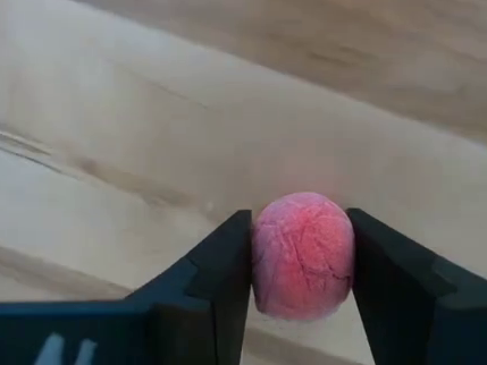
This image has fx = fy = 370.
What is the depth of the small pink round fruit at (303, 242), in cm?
9.3
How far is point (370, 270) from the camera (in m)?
0.085
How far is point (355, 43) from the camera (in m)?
0.095
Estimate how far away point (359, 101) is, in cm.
10.1
